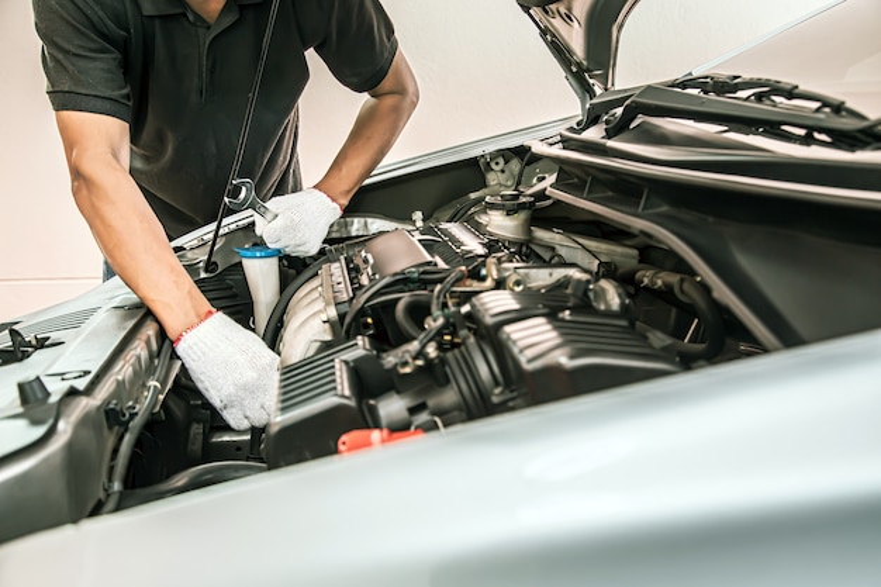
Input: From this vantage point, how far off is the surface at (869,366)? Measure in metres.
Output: 0.731 meters
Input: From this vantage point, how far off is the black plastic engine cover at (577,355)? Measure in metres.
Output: 0.876 meters
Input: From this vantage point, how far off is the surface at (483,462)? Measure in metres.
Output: 0.732 meters
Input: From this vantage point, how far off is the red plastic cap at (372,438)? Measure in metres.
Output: 0.860 meters
